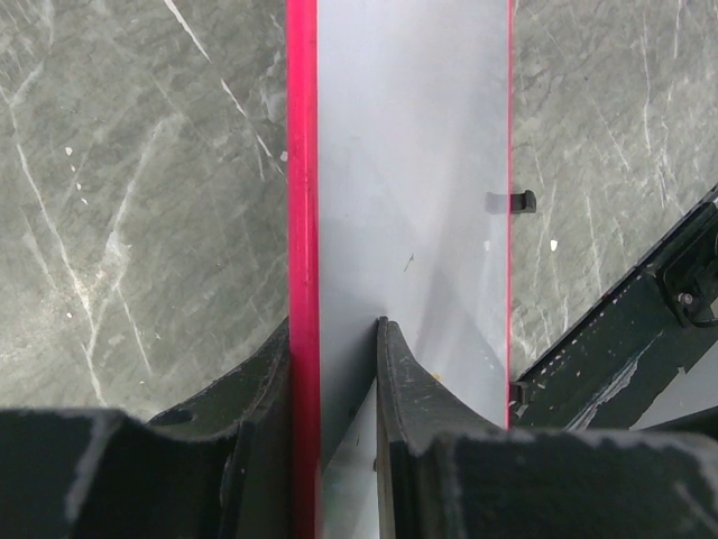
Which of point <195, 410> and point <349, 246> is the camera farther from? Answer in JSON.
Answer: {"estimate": "point <349, 246>"}
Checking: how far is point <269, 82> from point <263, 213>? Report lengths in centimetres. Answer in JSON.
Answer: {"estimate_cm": 9}
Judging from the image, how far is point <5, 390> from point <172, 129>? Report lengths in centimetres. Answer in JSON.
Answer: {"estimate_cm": 18}
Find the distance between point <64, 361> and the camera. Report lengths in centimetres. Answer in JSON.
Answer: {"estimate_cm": 28}
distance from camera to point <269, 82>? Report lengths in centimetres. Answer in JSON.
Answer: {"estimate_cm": 32}
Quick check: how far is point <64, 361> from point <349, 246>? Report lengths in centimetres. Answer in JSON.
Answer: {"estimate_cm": 23}
